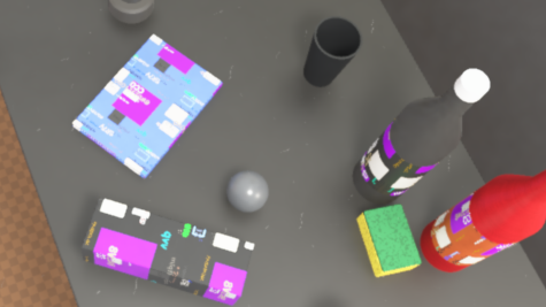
Need to know the nearer one: the point at (533, 255) or the cup at (336, 43).
Answer: The cup at (336, 43).
So is the book at (147, 106) further from the camera than 2.1 m, would you say? (yes/no)
Answer: No.
what's the real distance the ball at (247, 191) to the cup at (336, 43)
Answer: 0.271 m.
the depth at the point at (497, 269)?
Answer: 1.044 m.
Say the depth of the ball at (247, 191).
Answer: 0.953 m.
Report the depth difference of the point at (317, 61) with respect to the point at (491, 240).
Answer: 0.139 m.
is the camera less than 0.4 m away from the point at (399, 240)
(yes/no)
Answer: No.
